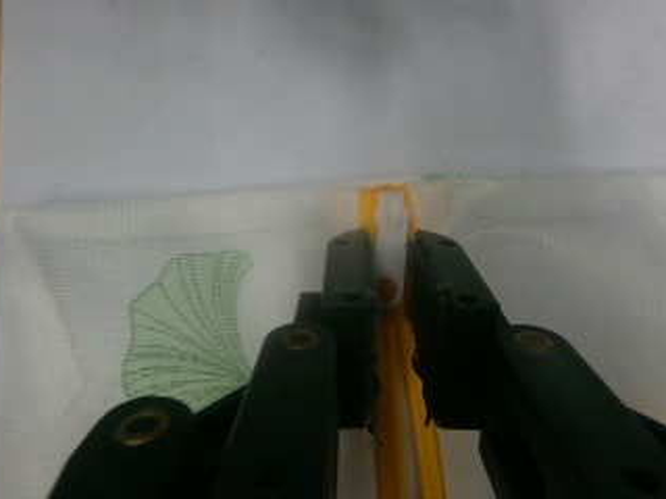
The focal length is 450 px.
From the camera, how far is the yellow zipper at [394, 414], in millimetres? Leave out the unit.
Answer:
92
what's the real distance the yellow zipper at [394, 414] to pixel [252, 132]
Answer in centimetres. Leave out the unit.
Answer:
8.0
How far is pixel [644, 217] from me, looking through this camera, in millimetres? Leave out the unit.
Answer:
121
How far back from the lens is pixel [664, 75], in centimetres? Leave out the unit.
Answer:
12.9
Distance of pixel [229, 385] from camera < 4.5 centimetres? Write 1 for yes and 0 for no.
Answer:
0
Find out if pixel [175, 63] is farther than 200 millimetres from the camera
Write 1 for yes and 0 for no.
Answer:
0
